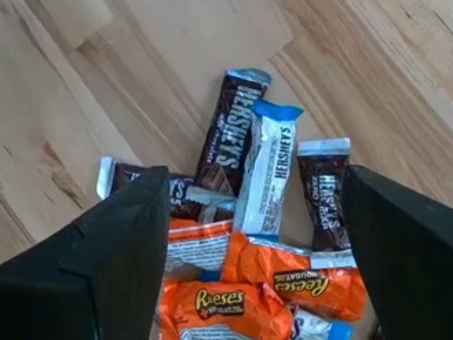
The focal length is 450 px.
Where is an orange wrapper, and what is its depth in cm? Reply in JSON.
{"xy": [327, 291], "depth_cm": 25.8}
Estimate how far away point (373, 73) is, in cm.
27.6
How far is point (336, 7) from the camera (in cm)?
28.2
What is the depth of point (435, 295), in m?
0.068
